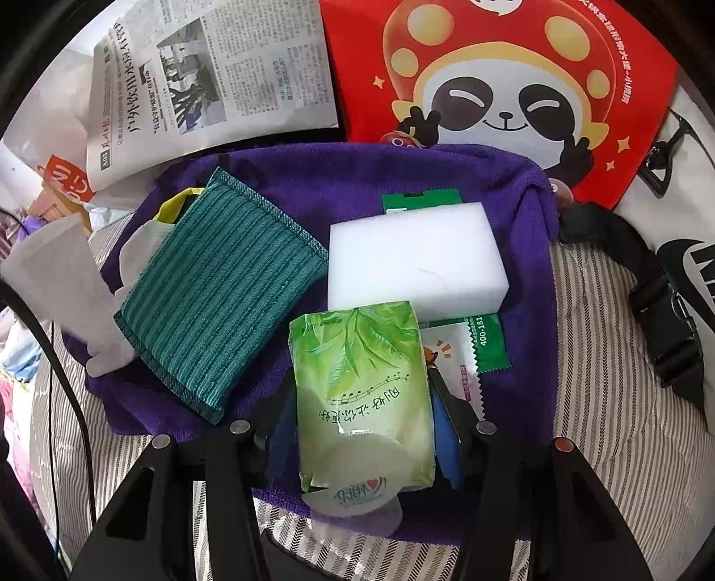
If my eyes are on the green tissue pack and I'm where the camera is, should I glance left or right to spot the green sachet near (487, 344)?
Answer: Right.
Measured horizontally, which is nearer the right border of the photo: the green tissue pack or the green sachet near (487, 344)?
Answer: The green sachet.
